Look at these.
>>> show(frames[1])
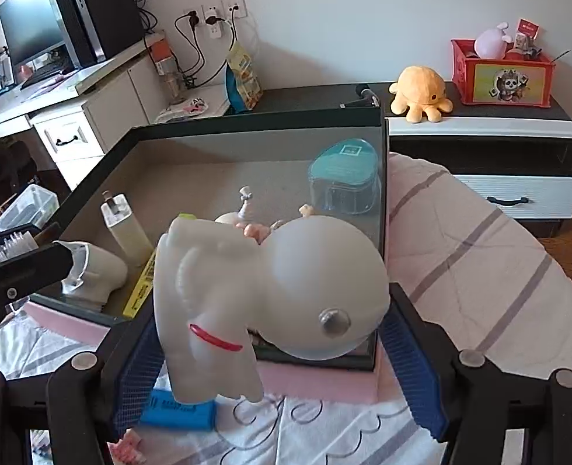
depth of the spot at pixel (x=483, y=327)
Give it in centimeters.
19.1

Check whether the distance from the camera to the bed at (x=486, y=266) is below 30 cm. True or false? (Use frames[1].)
true

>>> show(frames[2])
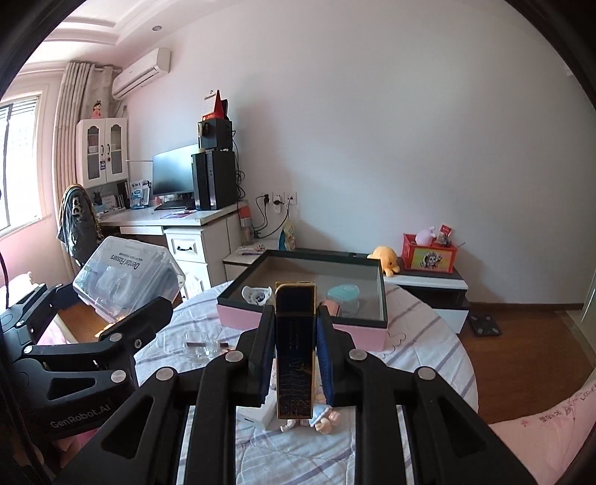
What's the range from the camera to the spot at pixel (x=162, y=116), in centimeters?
153.9

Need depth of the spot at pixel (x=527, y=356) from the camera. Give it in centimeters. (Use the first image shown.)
16.8

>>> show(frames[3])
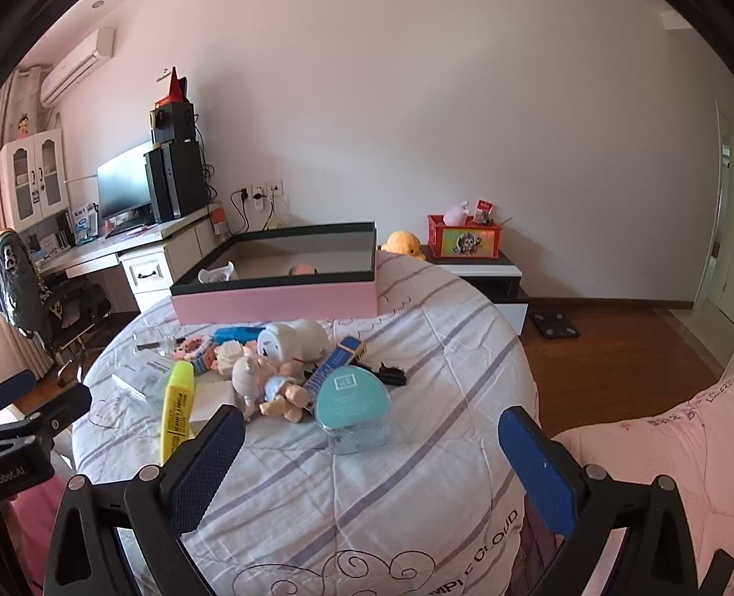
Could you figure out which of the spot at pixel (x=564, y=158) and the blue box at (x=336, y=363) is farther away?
spot at pixel (x=564, y=158)

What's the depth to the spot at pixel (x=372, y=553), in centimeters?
12.7

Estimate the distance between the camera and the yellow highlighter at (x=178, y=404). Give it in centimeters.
20.2

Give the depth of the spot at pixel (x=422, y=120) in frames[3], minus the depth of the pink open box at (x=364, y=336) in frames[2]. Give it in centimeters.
95.4

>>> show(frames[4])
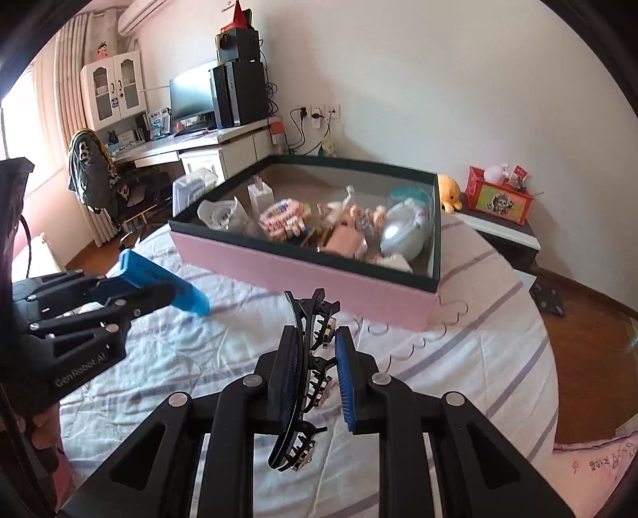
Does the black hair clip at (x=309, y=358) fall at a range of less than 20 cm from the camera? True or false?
true

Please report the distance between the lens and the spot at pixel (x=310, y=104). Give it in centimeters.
113.1

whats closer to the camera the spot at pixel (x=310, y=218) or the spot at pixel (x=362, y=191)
spot at pixel (x=310, y=218)

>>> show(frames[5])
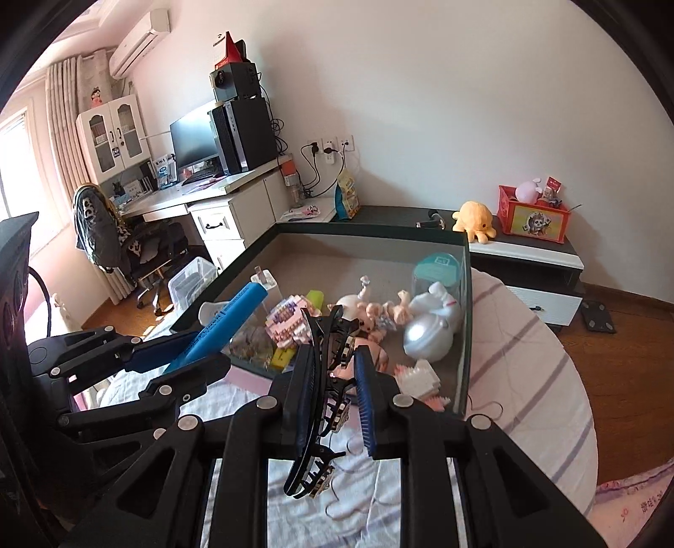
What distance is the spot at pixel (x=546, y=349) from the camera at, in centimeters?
19.1

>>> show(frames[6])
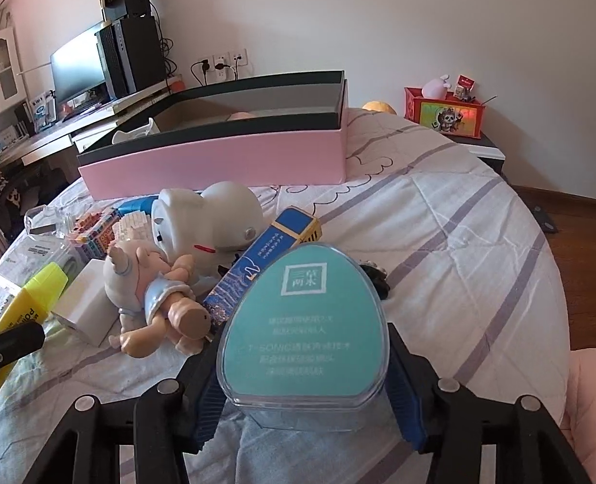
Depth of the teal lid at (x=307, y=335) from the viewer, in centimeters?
8.5

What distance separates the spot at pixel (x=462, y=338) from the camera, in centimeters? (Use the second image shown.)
113.8

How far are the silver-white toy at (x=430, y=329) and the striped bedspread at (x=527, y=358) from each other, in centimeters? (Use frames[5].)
11.5

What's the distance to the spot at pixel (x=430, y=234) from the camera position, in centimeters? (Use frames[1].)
25.3

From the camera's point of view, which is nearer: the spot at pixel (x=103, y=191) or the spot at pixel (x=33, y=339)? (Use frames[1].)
spot at pixel (x=33, y=339)

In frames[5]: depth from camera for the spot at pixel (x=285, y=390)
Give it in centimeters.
8.6

